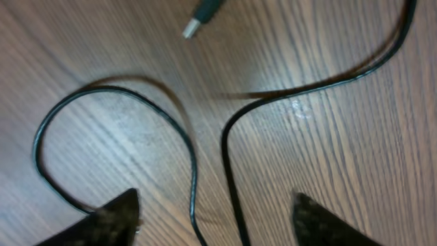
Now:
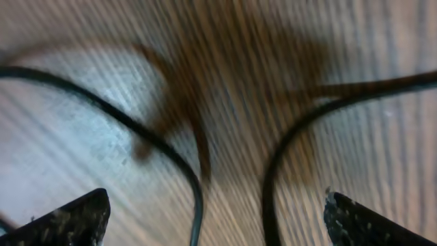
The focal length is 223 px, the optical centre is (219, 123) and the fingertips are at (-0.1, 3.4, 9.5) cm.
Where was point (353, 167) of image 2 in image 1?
[283, 138]
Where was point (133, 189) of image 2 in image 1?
[153, 162]
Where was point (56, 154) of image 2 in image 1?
[106, 142]
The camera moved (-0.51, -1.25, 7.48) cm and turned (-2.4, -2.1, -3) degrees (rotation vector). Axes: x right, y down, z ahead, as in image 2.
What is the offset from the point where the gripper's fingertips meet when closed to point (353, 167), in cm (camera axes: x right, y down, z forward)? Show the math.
Match in image 1: (283, 138)
Lens distortion: small
With the camera's turn undone = (283, 138) rotated by (2.4, 2.1, 3) degrees = (291, 132)
Shift in x = 291 - 353 = -62 px
Pixels from centre = 291 - 219 = 72 px
Depth = (focal length · move right - pixels from centre · move ahead) / shift = (223 · (-0.51) - 72 · 7.48) / (-62) = (-113.73 - 538.56) / (-62) = -652.29 / (-62) = 10.5 cm
Right of the camera = (x - centre x) · depth / focal length = (353 - 219) · 10.5 / 223 = 6.3 cm
Down from the camera = (y - centre y) · depth / focal length = (167 - 123) · 10.5 / 223 = 2.1 cm
From the fingertips = (right, down, depth) - fingertips = (6.3, 2.1, 10.5) - (-0.1, 3.4, 9.5) = (6.4, -1.3, 1.0) cm
Between the fingers? no
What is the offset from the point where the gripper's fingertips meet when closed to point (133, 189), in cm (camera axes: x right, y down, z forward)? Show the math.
Match in image 1: (153, 162)
Lens distortion: small
With the camera's turn undone = (153, 162) rotated by (2.4, 2.1, 3) degrees = (160, 149)
Shift in y = 149 - 189 = -40 px
Pixels from centre = 149 - 123 = 26 px
Depth = (focal length · move down - pixels from centre · move ahead) / shift = (223 · (-1.25) - 26 · 7.48) / (-40) = (-278.75 - 194.48) / (-40) = -473.23 / (-40) = 11.8 cm
Right of the camera = (x - centre x) · depth / focal length = (133 - 219) · 11.8 / 223 = -4.6 cm
Down from the camera = (y - centre y) · depth / focal length = (189 - 123) · 11.8 / 223 = 3.5 cm
From the fingertips = (right, down, depth) - fingertips = (-4.6, 3.5, 11.8) - (-0.1, 3.4, 9.5) = (-4.5, 0.1, 2.3) cm
Between the fingers? no
